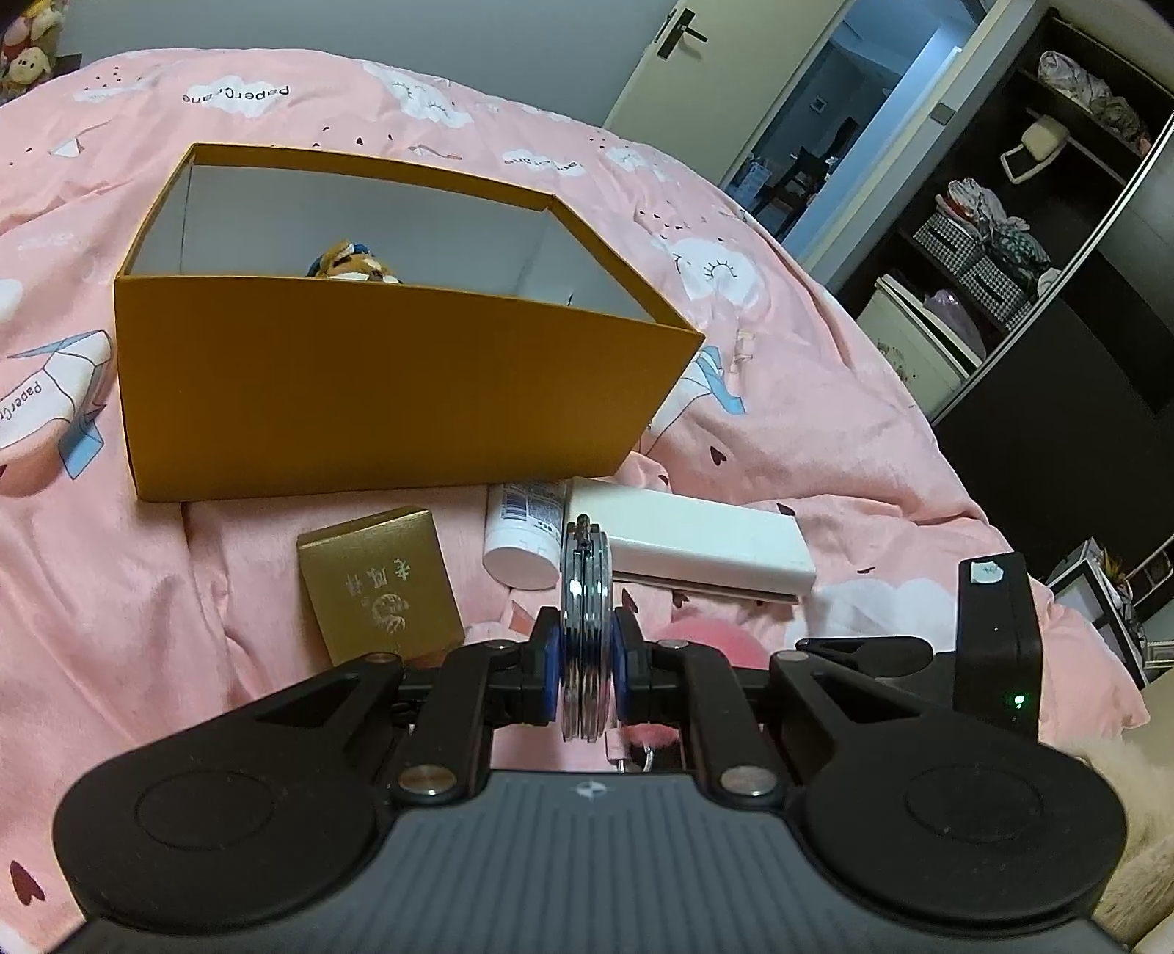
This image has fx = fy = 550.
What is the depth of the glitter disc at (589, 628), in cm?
14.0
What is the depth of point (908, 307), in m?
1.87
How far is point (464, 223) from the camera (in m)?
0.39
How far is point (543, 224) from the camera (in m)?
0.42
